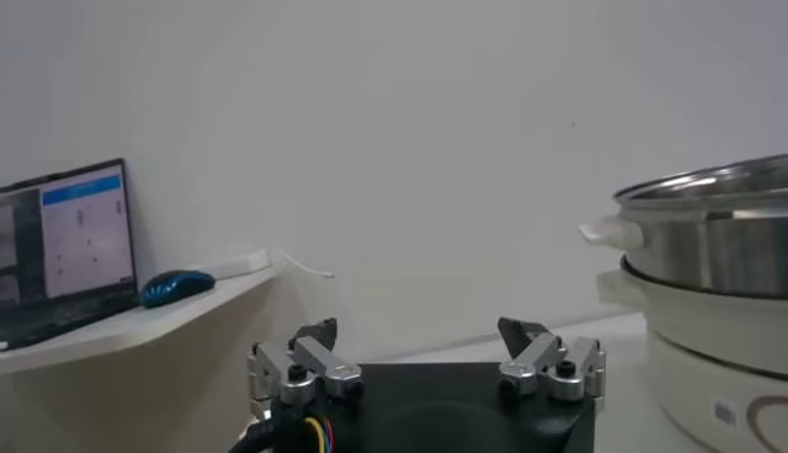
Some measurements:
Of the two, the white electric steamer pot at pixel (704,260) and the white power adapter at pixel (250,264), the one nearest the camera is the white electric steamer pot.
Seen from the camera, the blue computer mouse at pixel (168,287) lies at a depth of 0.494 metres.
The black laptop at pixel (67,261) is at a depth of 0.699 metres.
